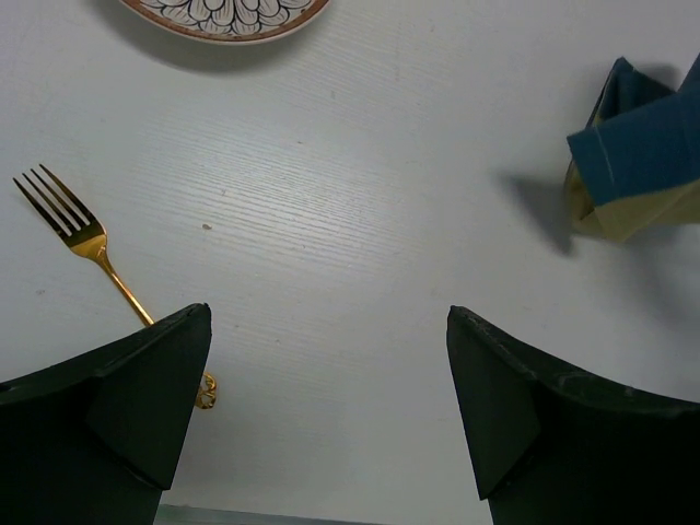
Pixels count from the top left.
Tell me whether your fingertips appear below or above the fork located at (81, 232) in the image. The fingertips appear below the fork located at (81, 232) in the image.
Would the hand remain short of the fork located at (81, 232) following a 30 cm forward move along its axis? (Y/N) N
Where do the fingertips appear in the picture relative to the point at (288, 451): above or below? The fingertips appear above the point at (288, 451) in the picture.
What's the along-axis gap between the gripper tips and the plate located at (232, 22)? Around 26.9 cm forward.
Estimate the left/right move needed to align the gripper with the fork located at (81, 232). 18.1 cm left, more or less.
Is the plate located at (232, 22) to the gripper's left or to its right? It's left for the plate located at (232, 22).
